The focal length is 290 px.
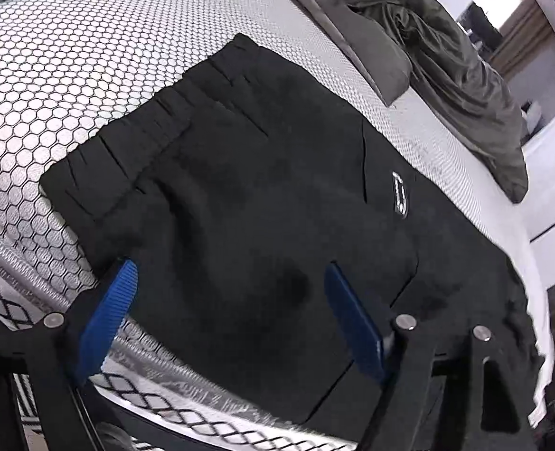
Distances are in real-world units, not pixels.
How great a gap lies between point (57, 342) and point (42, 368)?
0.011m

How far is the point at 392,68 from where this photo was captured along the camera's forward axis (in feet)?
2.078

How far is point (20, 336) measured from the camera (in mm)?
53

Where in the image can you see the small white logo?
[398,194]

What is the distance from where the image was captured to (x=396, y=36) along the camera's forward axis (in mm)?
695

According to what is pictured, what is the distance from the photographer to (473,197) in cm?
65.1

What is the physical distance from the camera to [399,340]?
7.8 centimetres

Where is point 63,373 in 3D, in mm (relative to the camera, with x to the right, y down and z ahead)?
(-48, 38, 49)

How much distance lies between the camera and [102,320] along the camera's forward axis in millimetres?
77

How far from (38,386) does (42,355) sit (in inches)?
0.44

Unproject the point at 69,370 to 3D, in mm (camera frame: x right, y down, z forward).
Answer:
(-50, 39, 53)

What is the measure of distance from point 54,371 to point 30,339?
0.63 inches

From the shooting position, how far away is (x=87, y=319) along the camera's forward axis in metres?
0.069

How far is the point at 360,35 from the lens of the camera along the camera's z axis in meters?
0.629

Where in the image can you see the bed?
[24,85]

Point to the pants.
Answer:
[262, 217]
